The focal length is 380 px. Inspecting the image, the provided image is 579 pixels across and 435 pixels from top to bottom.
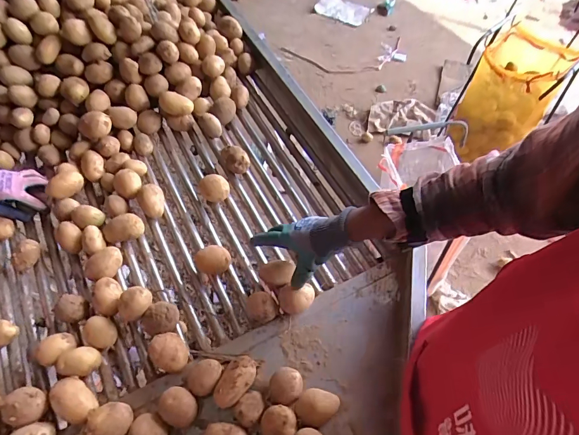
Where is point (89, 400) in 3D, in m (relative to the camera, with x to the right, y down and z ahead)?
(-0.288, 0.263, 0.543)

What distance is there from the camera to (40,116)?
780 mm

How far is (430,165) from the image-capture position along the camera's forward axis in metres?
1.00

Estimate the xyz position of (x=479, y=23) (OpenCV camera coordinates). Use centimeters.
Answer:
(100.4, -102.4, 199.4)

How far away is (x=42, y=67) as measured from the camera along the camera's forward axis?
0.76 meters

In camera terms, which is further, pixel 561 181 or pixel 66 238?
pixel 66 238

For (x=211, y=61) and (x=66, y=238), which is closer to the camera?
(x=66, y=238)

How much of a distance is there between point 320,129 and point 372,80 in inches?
37.76

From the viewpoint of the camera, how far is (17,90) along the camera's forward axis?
0.72 metres

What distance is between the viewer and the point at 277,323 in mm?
644

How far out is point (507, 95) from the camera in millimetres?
1185

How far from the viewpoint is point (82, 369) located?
0.57 metres

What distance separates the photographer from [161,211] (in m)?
0.71

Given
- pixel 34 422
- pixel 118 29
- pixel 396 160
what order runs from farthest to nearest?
pixel 396 160, pixel 118 29, pixel 34 422

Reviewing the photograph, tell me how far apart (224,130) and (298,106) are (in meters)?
0.16

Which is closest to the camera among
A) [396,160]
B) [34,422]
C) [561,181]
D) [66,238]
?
[561,181]

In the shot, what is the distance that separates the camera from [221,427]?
53.5 centimetres

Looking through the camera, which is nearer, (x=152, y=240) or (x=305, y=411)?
(x=305, y=411)

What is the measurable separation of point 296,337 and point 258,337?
63mm

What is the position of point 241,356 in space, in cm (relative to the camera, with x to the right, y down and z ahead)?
(-7.7, 22.2, 60.7)

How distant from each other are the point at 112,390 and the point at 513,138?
50.72 inches

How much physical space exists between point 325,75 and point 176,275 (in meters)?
1.11

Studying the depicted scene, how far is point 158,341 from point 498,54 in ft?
4.21
